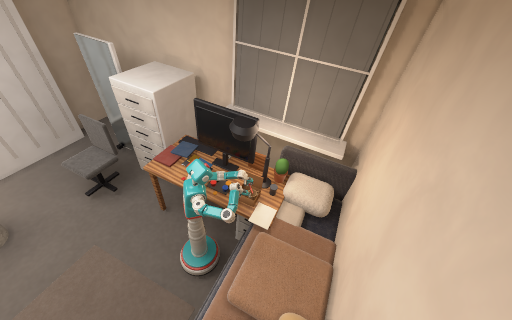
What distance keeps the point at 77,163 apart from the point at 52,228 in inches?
29.66

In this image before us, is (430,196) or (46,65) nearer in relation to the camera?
(430,196)

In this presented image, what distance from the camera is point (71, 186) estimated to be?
2.808 m

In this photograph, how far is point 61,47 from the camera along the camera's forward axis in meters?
3.055

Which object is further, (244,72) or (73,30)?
(73,30)

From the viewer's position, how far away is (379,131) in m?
1.851

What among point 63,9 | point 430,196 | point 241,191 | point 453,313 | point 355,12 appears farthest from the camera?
point 63,9

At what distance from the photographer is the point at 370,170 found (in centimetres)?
165.3

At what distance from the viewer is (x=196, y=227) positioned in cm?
181.3

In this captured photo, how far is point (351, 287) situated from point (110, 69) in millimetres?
3053

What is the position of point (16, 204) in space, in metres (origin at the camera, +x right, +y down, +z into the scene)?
(-2.817, 0.523, 2.548)

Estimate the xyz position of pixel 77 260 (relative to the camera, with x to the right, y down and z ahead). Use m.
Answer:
(-1.778, 1.001, 2.158)

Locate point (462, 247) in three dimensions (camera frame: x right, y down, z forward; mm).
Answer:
(504, 214, 529)

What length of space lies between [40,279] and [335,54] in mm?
3372

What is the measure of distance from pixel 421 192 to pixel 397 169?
1.138 feet

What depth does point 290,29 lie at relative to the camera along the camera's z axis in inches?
75.10

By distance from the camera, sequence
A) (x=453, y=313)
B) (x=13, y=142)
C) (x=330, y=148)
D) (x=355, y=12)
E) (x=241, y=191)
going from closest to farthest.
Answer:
1. (x=453, y=313)
2. (x=241, y=191)
3. (x=355, y=12)
4. (x=330, y=148)
5. (x=13, y=142)

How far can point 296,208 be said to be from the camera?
201.5 cm

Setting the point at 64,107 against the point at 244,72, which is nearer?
the point at 244,72

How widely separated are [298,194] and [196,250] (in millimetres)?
1096

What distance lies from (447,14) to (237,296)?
2.134 meters

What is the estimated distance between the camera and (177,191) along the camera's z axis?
9.561 feet

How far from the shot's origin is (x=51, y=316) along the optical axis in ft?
5.971
